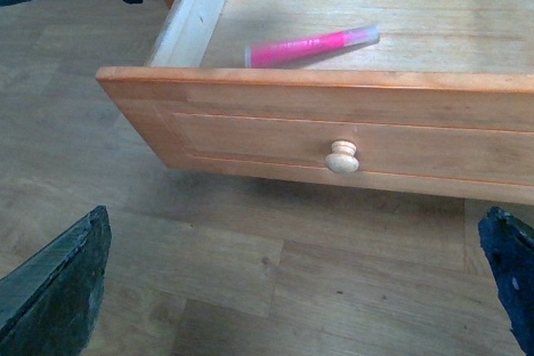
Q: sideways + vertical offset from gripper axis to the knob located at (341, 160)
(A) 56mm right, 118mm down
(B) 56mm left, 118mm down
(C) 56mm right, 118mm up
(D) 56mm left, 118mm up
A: (A) 56mm right, 118mm down
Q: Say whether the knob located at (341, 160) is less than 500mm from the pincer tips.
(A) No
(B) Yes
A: (B) Yes
